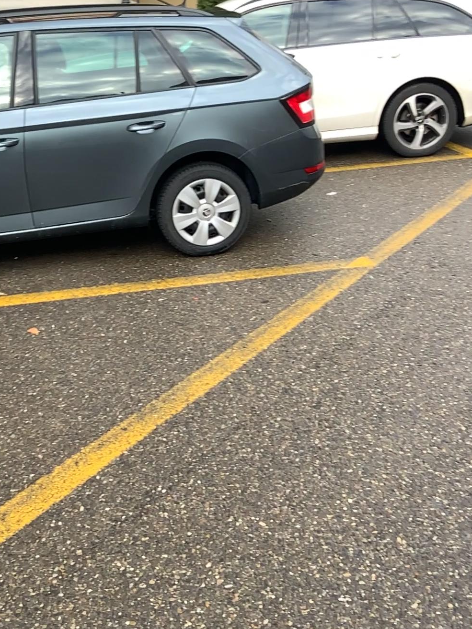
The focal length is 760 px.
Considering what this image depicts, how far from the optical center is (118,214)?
4466 mm

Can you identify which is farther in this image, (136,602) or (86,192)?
(86,192)

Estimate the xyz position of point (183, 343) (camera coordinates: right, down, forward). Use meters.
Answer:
(-0.25, 0.14, 3.60)

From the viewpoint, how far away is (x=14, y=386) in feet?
10.7

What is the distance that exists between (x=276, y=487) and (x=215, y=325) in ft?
4.30

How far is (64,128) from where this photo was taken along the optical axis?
4.24 m

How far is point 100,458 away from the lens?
8.89ft

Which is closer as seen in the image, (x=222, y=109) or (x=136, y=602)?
(x=136, y=602)

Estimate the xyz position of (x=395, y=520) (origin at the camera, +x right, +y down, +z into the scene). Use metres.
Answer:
(0.49, 0.63, 2.42)

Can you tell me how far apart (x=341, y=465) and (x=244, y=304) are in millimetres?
1459

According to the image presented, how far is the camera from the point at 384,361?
133 inches

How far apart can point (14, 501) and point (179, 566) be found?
2.10ft

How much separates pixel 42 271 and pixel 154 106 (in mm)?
1177

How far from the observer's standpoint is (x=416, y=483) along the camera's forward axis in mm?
2587

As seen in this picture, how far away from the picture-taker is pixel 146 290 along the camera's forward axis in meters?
4.19

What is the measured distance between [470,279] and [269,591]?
2513mm

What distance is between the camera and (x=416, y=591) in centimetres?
215

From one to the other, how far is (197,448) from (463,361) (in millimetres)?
1283

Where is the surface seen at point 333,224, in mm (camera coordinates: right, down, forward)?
(622, -568, 4855)

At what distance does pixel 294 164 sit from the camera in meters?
4.78
